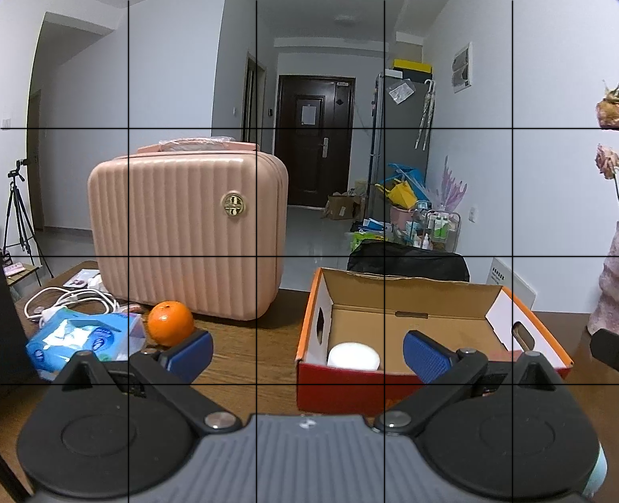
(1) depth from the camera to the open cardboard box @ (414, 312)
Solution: 0.47 m.
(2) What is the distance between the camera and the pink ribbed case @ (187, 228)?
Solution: 0.37 m.
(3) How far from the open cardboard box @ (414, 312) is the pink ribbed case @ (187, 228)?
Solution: 0.38 m.
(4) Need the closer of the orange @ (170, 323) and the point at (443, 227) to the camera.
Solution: The orange @ (170, 323).
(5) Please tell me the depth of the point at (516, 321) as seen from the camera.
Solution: 0.38 m.
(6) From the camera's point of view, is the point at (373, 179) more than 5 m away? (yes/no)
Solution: No.
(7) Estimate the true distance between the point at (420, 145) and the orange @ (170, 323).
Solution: 2.88 m.
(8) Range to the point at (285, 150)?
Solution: 4.53 m.
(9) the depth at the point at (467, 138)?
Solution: 1.73 m.
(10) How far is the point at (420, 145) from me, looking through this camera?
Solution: 2.67 m.
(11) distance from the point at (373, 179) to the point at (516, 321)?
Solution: 2.60 m.
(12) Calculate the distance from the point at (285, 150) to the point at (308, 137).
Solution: 0.41 m.
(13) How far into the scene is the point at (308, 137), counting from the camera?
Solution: 4.44 m.
